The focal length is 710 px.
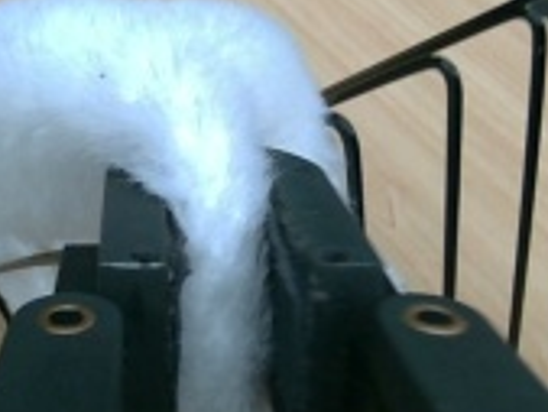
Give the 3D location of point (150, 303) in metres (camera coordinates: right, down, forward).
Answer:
(-0.014, 0.011, 0.077)

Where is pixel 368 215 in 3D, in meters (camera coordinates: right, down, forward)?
(0.043, 0.004, 0.356)

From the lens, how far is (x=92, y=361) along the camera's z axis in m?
0.061

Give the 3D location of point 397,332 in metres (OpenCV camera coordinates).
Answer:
(0.011, 0.012, 0.070)

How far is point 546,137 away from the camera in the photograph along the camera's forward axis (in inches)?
15.94

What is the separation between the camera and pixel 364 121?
387mm

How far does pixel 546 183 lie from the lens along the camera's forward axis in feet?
1.275

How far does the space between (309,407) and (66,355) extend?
30 millimetres

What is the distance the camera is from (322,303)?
0.076m

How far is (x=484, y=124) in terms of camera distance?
0.401 meters

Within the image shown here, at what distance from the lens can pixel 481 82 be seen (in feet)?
1.368

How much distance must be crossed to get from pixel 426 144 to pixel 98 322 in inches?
13.24

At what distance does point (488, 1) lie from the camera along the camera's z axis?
17.90 inches

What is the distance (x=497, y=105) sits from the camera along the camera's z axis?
1.347ft

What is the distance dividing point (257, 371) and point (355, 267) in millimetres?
22

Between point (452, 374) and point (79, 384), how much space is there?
0.032 metres

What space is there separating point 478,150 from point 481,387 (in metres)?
0.343
